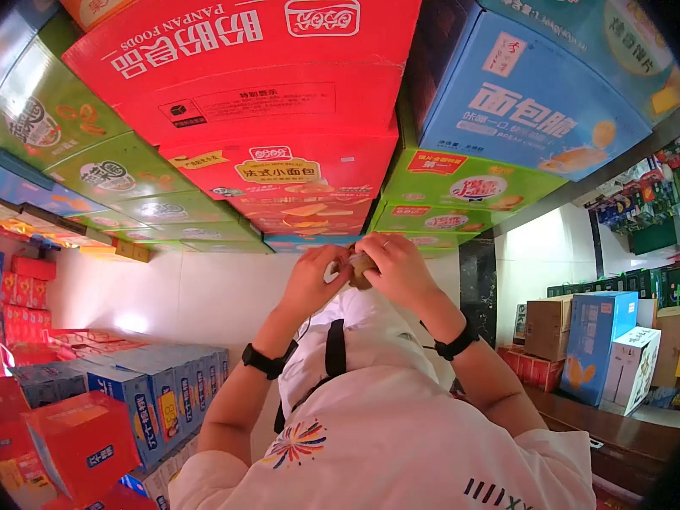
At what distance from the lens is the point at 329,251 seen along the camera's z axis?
0.355 meters

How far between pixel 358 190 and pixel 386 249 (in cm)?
25.7

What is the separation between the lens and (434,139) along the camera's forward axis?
36.5 cm

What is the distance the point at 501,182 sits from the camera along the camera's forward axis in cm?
48.0

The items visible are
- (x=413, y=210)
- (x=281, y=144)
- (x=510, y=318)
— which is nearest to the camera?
(x=281, y=144)

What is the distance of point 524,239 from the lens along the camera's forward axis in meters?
1.394

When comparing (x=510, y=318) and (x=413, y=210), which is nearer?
(x=413, y=210)

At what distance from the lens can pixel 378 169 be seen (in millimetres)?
447

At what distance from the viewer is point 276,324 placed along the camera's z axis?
338 mm

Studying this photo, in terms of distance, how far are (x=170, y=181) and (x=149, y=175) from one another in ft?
0.185

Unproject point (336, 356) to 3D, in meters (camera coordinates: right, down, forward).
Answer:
(-0.005, 0.159, 0.390)

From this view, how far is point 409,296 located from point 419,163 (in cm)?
25.2

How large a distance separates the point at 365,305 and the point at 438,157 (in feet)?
1.461

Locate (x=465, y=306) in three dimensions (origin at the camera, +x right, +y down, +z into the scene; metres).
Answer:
(0.700, 0.287, 1.316)

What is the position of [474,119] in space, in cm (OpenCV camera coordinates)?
(19.2, -18.9, 29.6)

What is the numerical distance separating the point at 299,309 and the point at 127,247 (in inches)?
50.85

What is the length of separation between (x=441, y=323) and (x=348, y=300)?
0.524 m

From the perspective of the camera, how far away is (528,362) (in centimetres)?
96.2

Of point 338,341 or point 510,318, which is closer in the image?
point 338,341

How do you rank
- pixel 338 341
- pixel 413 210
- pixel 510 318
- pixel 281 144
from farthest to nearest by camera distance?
1. pixel 510 318
2. pixel 413 210
3. pixel 338 341
4. pixel 281 144

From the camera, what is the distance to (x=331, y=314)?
3.013 ft

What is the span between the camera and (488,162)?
410 millimetres
